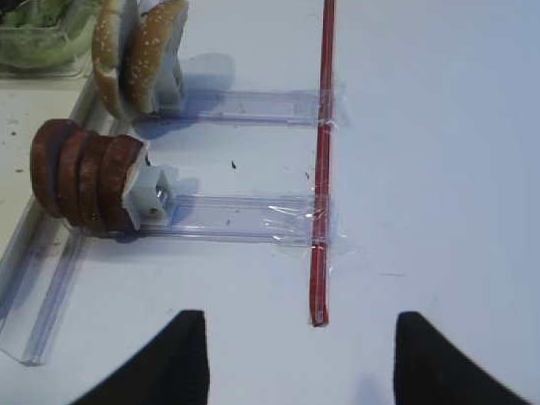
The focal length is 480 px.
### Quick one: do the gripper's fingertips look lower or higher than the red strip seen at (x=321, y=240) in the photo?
lower

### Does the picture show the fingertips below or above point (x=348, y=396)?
above

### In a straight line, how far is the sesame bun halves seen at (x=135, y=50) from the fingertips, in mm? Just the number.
283

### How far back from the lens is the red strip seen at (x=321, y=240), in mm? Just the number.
332

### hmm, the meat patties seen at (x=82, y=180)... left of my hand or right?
left

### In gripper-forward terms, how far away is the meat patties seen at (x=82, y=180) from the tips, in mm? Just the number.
181

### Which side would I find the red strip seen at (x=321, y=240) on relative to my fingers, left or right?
right

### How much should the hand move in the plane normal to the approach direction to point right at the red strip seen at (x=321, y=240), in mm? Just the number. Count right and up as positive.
(15, -65)

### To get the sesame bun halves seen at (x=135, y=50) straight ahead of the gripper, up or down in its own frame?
up

